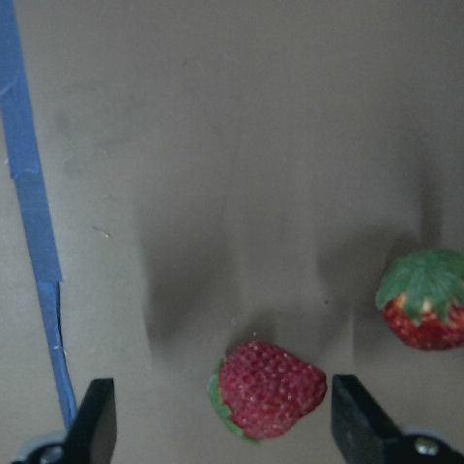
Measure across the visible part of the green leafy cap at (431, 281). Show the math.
Real size ≈ 2.5 cm
Edges: (414, 323), (446, 249)
Apparent size = √((446 - 414)² + (323 - 249)²) = 81 px
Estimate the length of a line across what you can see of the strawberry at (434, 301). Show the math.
Real size ≈ 3.0 cm
Edges: (434, 249), (434, 349)
Apparent size = 349 - 249 = 100 px
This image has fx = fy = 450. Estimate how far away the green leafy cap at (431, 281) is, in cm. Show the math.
Depth = focal length · real size / apparent size = 450 · 2.5 / 81 = 13.9 cm
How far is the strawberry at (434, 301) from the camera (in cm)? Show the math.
Depth = focal length · real size / apparent size = 450 · 3.0 / 100 = 13.5 cm
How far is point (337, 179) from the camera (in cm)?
14.6
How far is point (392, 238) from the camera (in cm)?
15.2
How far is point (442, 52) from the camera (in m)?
0.132
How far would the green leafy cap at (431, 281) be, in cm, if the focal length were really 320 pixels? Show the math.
Depth = focal length · real size / apparent size = 320 · 2.5 / 81 = 9.9 cm
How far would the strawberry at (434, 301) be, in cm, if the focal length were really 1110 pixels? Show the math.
Depth = focal length · real size / apparent size = 1110 · 3.0 / 100 = 33.3 cm
